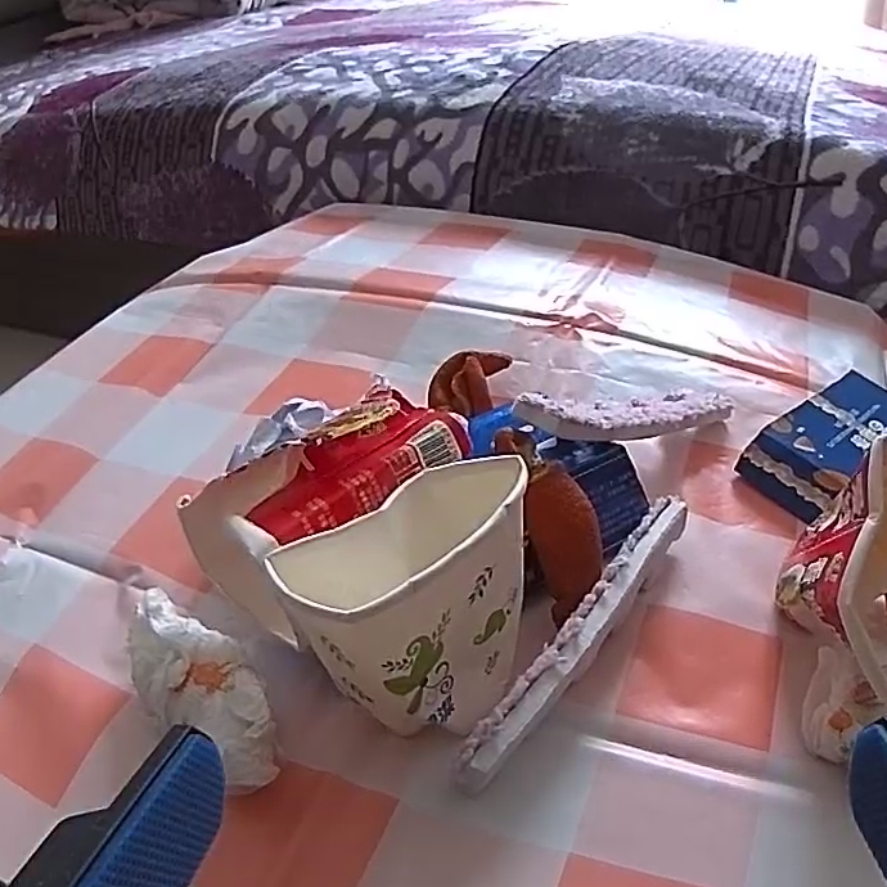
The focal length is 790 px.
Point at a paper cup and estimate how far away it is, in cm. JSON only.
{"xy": [413, 604], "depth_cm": 21.2}
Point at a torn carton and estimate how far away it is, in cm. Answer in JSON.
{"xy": [882, 540], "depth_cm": 23.7}
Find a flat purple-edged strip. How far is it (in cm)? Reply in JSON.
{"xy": [573, 643], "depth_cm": 25.9}
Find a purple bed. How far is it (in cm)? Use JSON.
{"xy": [490, 116], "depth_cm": 59.8}
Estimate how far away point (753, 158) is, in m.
0.55
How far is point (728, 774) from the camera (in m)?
0.25
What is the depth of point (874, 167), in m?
0.53
